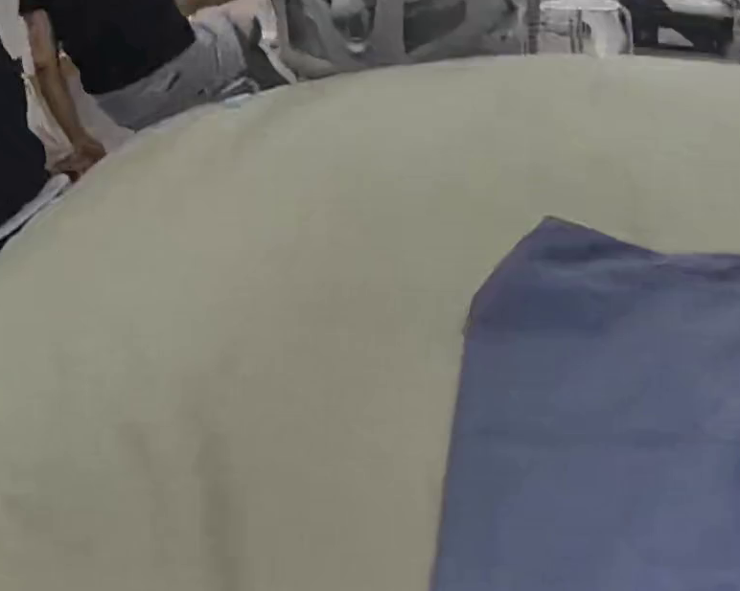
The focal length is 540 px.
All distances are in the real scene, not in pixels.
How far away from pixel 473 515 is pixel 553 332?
0.11m

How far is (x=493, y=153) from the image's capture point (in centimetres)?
46.9

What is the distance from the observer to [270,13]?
3.660ft

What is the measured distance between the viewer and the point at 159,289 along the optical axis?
0.41m

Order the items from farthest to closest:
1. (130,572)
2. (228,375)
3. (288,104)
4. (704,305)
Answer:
(288,104) > (228,375) > (704,305) > (130,572)

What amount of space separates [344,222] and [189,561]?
0.27 m

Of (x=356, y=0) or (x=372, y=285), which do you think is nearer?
(x=372, y=285)

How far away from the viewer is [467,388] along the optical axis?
239 millimetres

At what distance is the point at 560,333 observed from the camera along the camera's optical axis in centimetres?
25.2

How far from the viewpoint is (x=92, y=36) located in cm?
119.5

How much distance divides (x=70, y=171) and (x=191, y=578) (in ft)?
6.17

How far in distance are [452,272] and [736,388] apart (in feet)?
0.57

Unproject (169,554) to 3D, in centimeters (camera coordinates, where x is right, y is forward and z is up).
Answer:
(-9.1, 20.8, -10.3)

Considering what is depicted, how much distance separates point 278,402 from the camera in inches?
10.48

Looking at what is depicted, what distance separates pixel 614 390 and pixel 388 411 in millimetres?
101

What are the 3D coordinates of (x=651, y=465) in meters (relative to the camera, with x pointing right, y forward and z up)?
(0.105, 0.178, -0.061)

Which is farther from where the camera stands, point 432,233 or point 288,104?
point 288,104

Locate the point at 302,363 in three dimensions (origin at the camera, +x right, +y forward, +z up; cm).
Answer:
(-3.6, 28.7, -3.5)

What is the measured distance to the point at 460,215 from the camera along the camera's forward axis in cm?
38.2

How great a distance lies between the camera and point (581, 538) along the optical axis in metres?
0.16

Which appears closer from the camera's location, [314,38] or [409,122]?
[409,122]

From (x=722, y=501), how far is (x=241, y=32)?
1.42 metres

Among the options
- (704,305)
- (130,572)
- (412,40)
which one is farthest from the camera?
(412,40)
